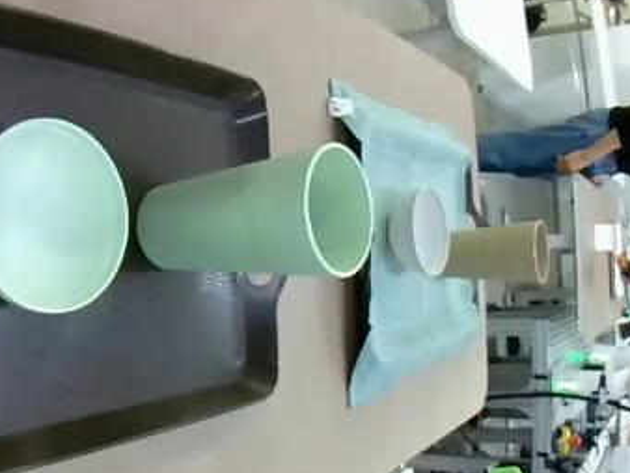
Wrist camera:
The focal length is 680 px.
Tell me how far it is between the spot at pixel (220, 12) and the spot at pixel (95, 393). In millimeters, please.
361
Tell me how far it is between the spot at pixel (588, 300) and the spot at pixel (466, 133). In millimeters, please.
1390
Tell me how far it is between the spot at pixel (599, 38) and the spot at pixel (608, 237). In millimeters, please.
1344
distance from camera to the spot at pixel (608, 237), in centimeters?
256.0
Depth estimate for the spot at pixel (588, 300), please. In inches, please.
90.2
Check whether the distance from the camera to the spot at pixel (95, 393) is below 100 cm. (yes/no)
yes
